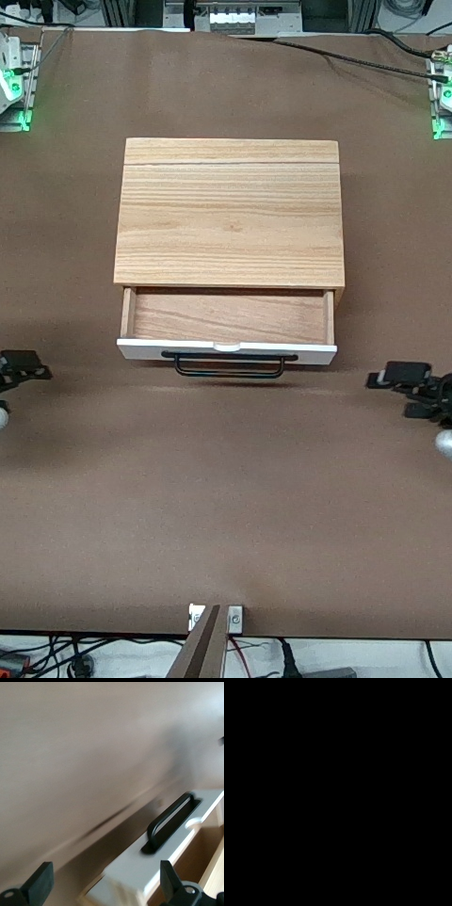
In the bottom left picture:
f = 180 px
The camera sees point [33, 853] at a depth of 0.31 metres.
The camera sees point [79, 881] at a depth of 0.37 metres.
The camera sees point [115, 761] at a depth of 0.44 metres.
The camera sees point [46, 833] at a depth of 0.33 metres.
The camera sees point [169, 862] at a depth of 0.14 metres.
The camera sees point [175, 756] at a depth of 0.64 metres.
